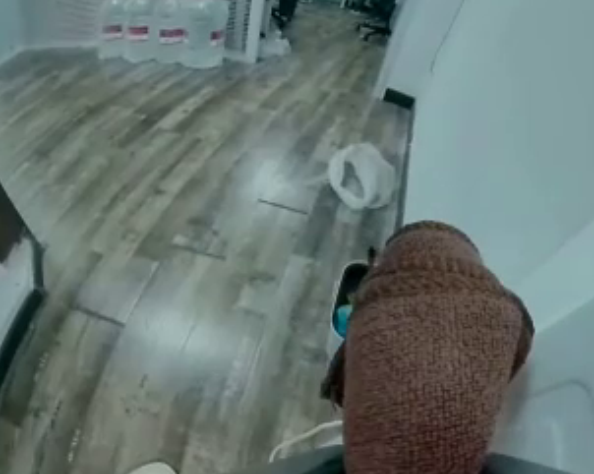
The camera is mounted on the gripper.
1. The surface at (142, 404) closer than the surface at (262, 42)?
Yes
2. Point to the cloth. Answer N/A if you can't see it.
(421, 374)
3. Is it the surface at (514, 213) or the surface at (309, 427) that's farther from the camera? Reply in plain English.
The farther one is the surface at (309, 427).
